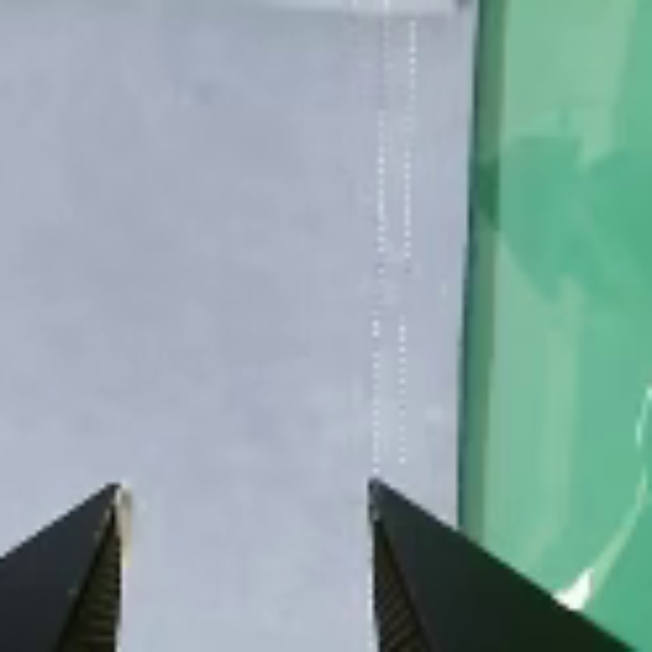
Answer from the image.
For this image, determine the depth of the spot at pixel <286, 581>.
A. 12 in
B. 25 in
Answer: A. 12 in
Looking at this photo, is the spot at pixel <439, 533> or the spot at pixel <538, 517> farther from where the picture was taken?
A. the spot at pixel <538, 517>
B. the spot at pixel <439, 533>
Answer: A. the spot at pixel <538, 517>
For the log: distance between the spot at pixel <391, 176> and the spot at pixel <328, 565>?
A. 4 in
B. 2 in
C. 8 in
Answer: A. 4 in
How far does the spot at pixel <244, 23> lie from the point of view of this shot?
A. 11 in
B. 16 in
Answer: A. 11 in
